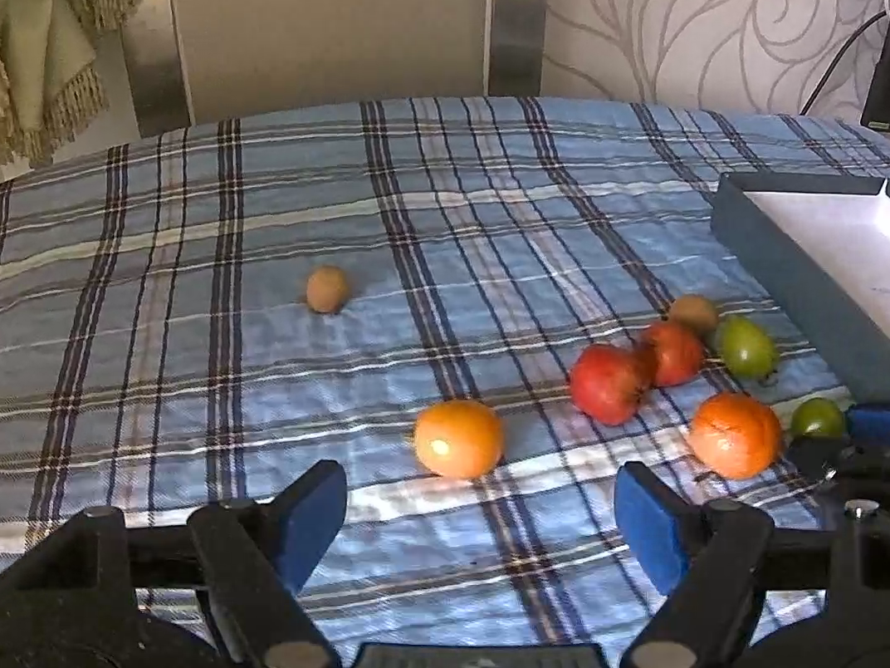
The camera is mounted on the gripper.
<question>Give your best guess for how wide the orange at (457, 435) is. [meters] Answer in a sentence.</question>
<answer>Side to side, the width of the orange at (457, 435) is about 0.034 m.</answer>
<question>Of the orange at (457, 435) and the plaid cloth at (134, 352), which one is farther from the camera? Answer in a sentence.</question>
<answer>From the camera's viewpoint, the farther of the plaid cloth at (134, 352) and the orange at (457, 435) is the plaid cloth.</answer>
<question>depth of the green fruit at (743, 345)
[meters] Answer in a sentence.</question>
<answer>The range from the camera to the green fruit at (743, 345) is 0.279 m.</answer>
